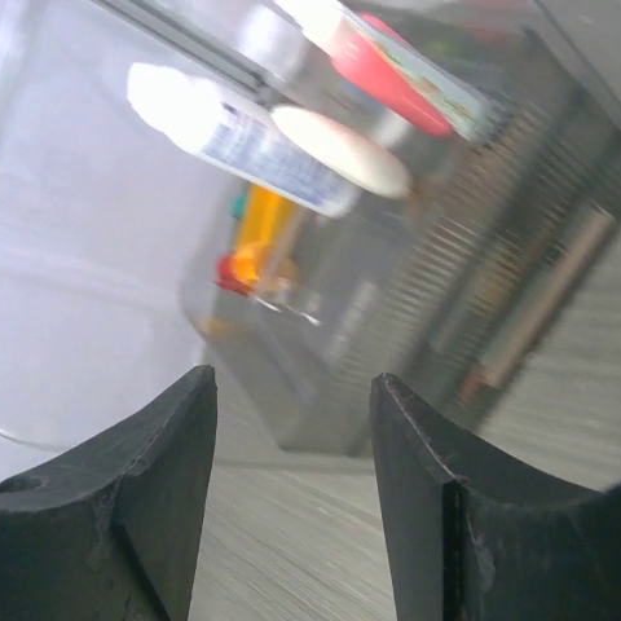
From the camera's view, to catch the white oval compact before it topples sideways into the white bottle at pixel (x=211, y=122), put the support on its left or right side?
left
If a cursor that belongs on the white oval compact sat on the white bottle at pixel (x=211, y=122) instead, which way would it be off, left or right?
left
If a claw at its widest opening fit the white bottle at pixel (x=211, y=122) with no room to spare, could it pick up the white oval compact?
yes
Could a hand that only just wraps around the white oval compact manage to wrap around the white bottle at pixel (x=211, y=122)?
no
